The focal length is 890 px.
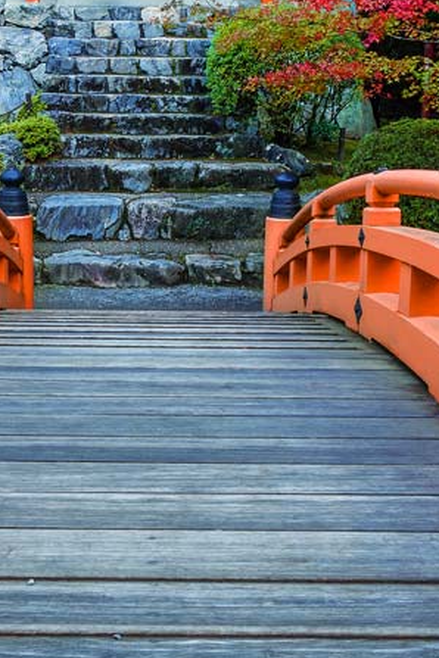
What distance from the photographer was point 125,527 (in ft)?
6.98

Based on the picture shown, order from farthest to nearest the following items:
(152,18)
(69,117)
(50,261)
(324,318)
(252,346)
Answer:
(152,18) > (69,117) > (50,261) > (324,318) > (252,346)

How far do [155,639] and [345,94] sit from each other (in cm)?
962

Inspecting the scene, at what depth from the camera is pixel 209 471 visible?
2.46 metres

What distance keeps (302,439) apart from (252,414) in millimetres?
251

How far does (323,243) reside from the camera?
4872mm

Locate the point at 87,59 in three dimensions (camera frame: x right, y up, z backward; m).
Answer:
(-1.62, 3.31, -10.54)

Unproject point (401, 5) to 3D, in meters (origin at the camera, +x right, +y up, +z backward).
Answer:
(1.60, 2.86, -7.70)

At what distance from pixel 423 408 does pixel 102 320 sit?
2.74 meters

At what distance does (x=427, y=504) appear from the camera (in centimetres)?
231

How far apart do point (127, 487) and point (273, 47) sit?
7.14m

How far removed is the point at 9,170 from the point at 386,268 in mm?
3298

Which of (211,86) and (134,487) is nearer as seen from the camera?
(134,487)

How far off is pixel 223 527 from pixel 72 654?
0.55 metres

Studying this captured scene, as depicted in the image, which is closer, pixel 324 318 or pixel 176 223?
pixel 324 318

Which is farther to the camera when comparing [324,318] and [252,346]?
[324,318]

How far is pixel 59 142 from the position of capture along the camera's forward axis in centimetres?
886

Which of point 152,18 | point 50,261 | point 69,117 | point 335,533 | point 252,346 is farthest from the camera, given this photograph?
point 152,18

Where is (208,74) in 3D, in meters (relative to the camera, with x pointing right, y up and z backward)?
(-0.12, 2.84, -9.67)

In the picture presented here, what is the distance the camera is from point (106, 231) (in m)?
7.87

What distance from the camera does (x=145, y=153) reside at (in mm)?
9017

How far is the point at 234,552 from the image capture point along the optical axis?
2.05m

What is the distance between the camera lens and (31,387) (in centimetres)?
312
